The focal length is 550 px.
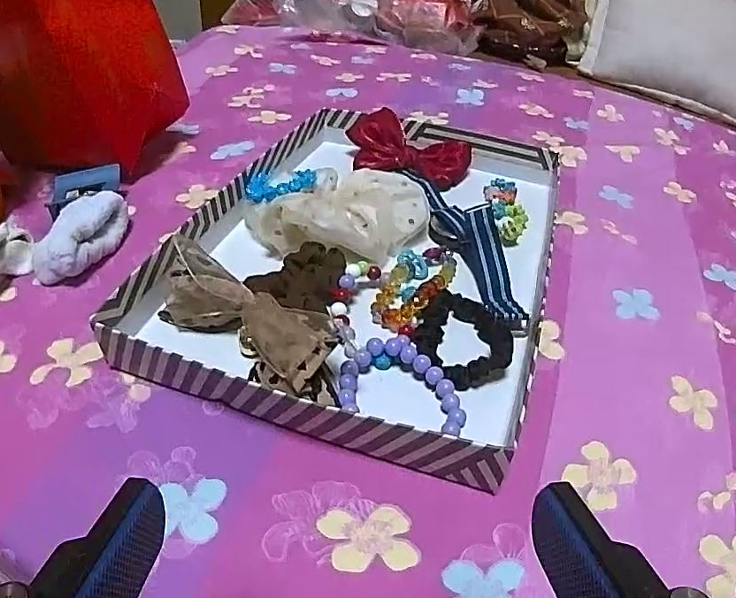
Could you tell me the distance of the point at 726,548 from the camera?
0.691 feet

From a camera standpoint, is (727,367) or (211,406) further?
(727,367)

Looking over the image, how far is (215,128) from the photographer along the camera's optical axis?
562 mm

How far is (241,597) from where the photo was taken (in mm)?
197

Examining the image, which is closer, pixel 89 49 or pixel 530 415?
pixel 530 415

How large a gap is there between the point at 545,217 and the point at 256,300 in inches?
10.32

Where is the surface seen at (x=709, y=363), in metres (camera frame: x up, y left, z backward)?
(-0.037, -0.230, -0.311)

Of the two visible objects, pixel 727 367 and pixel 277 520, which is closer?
pixel 277 520

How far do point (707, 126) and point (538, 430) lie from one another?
0.686m

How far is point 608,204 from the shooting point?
46.4 cm

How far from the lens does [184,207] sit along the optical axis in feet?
1.417

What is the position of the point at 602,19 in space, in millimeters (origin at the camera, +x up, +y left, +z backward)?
(582, -481, -939)

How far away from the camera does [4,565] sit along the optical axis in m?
0.206

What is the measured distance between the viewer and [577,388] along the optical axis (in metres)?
0.293

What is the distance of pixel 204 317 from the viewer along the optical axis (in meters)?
0.303

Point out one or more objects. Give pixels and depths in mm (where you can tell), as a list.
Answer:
- shallow striped box (356,434): 245 mm
- coloured bead bracelet (413,293)
- red bow (440,163): 461 mm
- black scrunchie (466,341): 315 mm
- blue clip (86,187): 421 mm
- white pillow (678,32): 877 mm

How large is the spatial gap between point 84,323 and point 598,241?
0.387 meters

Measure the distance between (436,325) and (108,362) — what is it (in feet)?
0.629
